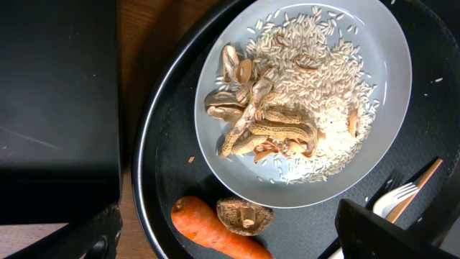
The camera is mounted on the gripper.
Holding the camera still, in which sideways direction must the white plate at (392, 72) be moved to be centred in the image? Answer: Left
Looking at the image, is the orange carrot at (216, 234) to the left or to the right of the gripper's fingertips? Answer: Left
To be placed on the white plate at (392, 72), does the orange carrot at (216, 234) have to go down or up in the frame? Answer: Up
Does 20 cm of forward motion overshoot the orange carrot at (216, 234), in terms of where the gripper's fingertips end up? (yes/no) Answer: Yes
Will the fingertips stop short of the white plate at (392, 72) if the gripper is pushed forward 6 cm? (yes/no) Answer: Yes
